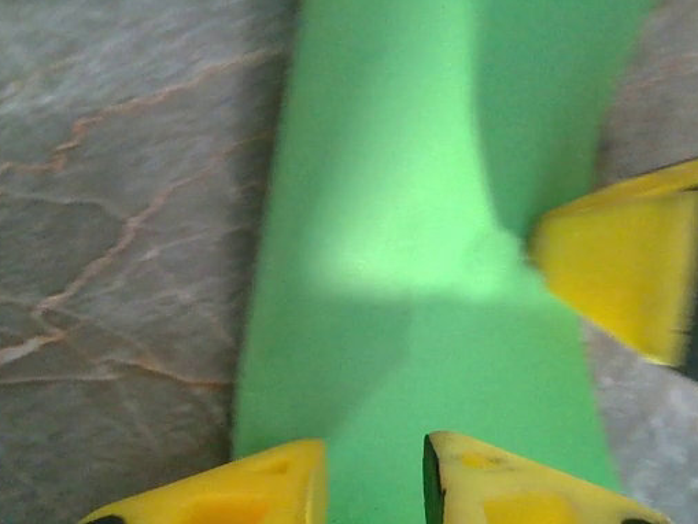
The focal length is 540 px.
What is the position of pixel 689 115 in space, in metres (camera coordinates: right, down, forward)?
(0.105, -0.045, 0.161)

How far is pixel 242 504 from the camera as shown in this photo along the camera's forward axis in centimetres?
7.2

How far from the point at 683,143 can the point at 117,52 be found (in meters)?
0.160

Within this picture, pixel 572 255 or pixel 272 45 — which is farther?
pixel 572 255

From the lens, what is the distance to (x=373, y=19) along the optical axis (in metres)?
0.102

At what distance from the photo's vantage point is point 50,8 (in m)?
0.077

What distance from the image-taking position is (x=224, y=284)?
94 millimetres

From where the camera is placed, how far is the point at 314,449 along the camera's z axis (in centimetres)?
8.5

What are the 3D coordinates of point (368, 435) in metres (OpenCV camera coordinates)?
(0.004, 0.037, 0.115)

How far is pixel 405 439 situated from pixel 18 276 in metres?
0.082

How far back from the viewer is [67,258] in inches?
3.22

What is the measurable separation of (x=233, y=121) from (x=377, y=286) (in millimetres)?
43

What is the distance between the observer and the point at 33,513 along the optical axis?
0.084 m

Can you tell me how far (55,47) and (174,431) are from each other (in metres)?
0.063

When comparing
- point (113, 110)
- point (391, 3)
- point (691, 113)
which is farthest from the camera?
point (691, 113)

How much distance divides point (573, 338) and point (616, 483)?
0.059 meters

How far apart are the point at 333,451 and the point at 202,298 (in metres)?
0.044

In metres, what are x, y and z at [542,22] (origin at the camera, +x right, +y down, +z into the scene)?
(0.045, -0.056, 0.124)

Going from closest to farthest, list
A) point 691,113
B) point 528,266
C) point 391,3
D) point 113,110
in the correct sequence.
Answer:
1. point 113,110
2. point 391,3
3. point 528,266
4. point 691,113

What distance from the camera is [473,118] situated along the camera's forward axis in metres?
0.118

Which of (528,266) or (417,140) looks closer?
(417,140)

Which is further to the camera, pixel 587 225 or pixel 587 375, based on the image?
pixel 587 375

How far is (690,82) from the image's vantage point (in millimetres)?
159
